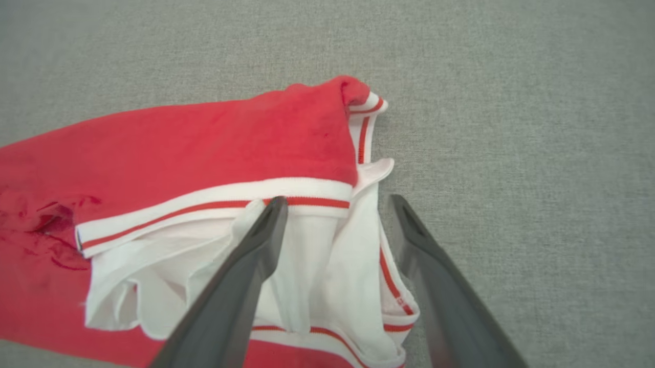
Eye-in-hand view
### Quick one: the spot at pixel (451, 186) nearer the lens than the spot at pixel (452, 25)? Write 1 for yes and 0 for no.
1

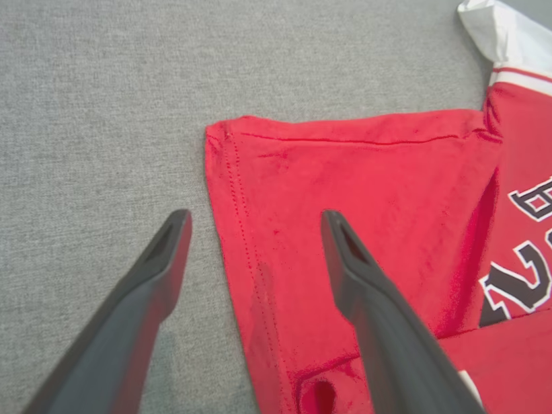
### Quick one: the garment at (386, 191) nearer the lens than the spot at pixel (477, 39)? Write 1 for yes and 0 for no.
1

